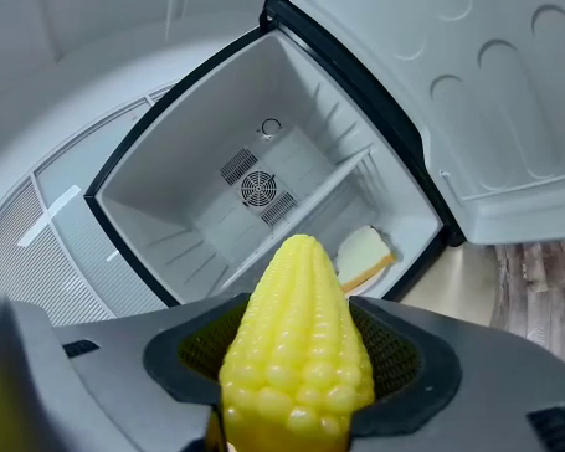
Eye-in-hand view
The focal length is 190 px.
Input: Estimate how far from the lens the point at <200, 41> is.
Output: 1527 mm
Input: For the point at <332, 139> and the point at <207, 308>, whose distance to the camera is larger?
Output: The point at <332, 139>
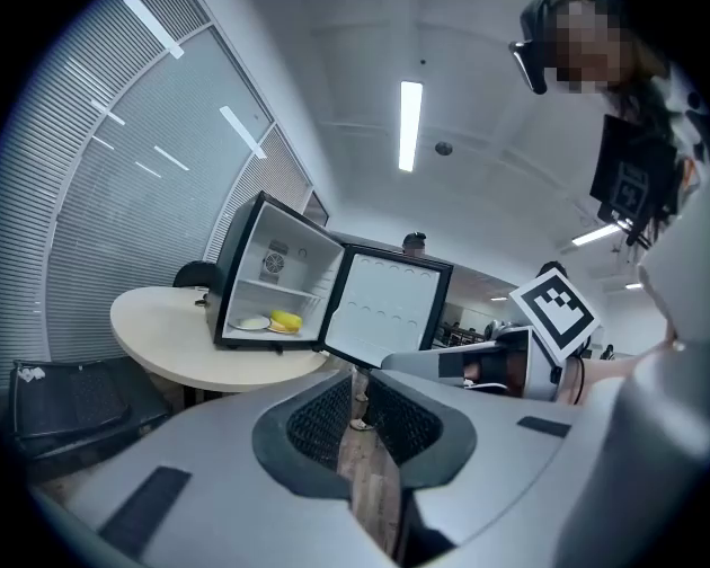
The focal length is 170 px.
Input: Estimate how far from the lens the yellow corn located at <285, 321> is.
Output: 613 mm
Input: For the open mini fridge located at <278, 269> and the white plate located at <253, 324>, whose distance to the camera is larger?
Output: The open mini fridge
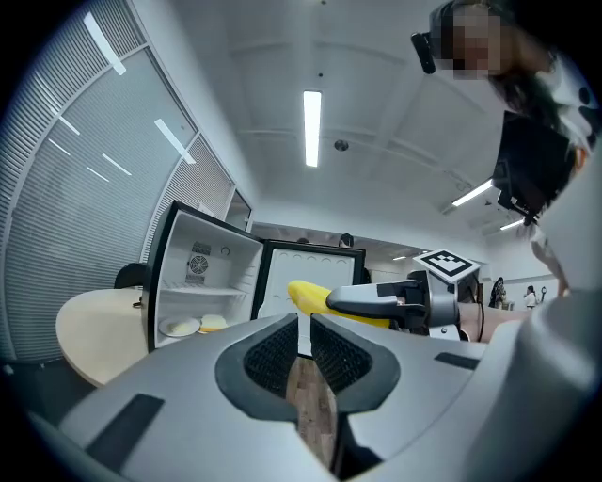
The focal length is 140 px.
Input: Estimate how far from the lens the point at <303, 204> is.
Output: 3290 mm
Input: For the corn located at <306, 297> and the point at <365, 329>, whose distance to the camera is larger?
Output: The corn located at <306, 297>
